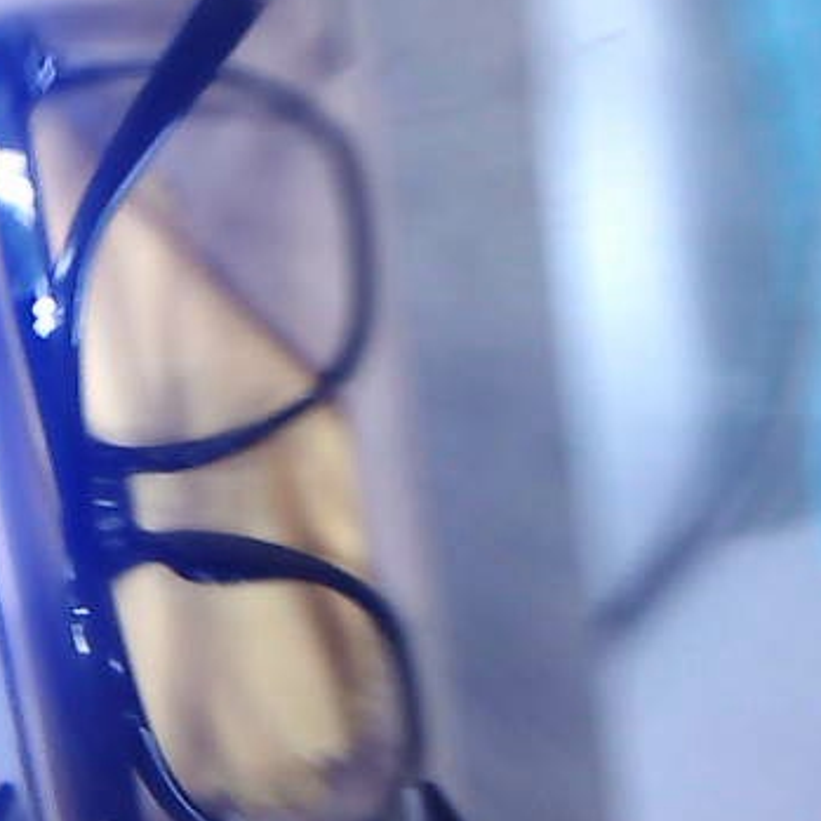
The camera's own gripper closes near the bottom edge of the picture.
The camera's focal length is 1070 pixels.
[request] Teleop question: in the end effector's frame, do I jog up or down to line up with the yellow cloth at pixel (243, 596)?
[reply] Move down.
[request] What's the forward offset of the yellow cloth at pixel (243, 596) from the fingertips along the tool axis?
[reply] That'd be 7.1 cm.
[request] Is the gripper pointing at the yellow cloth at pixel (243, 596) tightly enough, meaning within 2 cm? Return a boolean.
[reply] False
